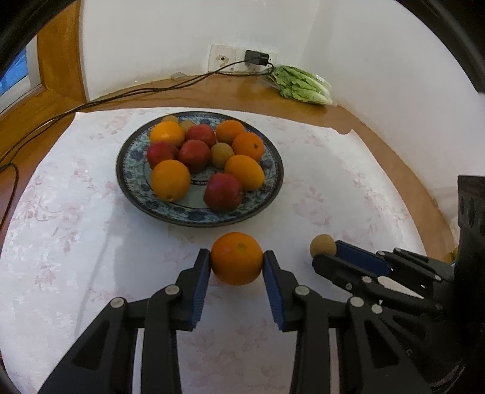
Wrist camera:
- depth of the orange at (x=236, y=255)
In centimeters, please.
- 10.6 centimetres
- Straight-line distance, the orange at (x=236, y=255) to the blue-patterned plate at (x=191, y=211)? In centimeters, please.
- 6.6 centimetres
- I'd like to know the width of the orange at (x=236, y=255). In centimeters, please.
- 3.2 centimetres
